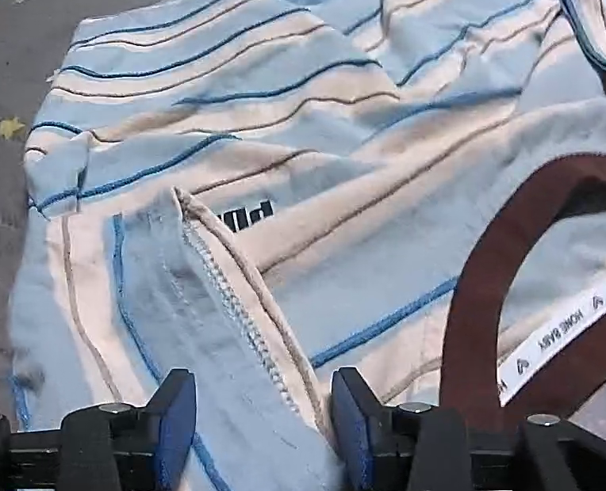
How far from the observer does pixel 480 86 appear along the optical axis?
0.911 feet

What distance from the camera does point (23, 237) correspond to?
0.825ft

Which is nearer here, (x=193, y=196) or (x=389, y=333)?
(x=389, y=333)

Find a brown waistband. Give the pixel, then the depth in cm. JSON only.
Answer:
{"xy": [491, 256], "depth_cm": 19.1}

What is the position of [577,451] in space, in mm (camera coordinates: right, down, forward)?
(47, 35, 89)

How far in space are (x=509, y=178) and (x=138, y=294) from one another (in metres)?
0.138

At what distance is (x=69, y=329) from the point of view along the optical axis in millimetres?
181

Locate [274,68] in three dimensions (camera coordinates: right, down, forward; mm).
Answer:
(-15, -96, 309)

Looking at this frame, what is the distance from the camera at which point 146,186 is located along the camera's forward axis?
0.796ft

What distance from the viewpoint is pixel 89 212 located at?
22.8cm

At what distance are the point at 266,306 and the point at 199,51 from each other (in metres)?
0.223

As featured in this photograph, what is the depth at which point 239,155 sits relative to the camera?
24.6 centimetres

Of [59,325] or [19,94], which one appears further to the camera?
[19,94]

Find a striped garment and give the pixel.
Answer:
(261, 129)

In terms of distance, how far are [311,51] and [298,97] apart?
29 millimetres

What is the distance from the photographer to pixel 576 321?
177 mm

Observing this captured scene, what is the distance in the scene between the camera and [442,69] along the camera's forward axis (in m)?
0.306

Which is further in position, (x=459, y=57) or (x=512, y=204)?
(x=459, y=57)

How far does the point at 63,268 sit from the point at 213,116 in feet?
0.421
